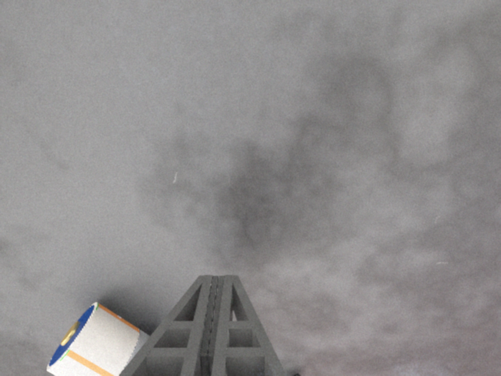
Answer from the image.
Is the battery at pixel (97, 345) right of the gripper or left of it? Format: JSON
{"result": "left"}
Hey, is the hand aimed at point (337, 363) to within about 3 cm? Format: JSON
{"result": false}
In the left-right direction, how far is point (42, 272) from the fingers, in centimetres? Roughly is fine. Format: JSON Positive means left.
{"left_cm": 7}
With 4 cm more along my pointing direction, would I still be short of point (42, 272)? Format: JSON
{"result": false}
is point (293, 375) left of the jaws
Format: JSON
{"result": false}
